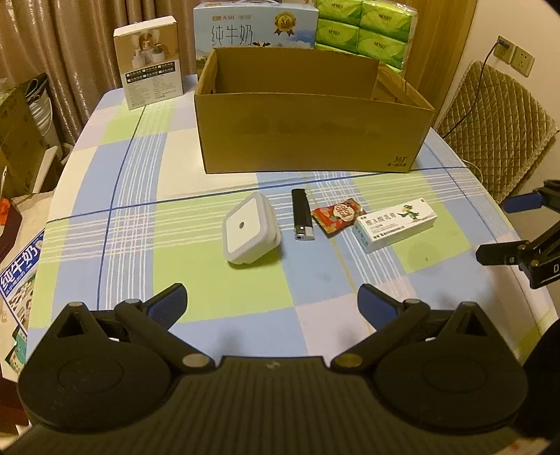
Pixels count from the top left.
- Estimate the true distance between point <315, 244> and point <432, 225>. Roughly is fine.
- About 191mm
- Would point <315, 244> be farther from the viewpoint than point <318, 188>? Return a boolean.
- False
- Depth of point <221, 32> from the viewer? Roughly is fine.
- About 458mm
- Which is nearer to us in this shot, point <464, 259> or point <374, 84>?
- Point <464, 259>
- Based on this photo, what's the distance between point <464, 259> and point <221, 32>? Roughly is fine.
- About 636mm
